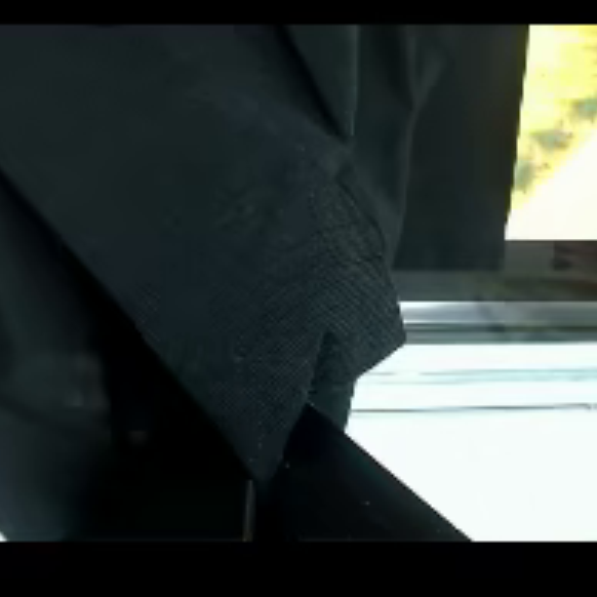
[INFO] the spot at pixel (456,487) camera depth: 0.418 metres
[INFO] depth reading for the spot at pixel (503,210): 0.384 metres
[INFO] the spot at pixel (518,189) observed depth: 0.384 metres
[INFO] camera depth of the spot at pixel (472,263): 0.386 metres
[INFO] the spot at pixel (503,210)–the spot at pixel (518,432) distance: 0.131 metres
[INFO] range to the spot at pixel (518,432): 0.417 metres
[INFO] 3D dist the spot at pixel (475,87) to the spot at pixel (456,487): 0.224 metres
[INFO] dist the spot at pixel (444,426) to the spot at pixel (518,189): 0.138 metres
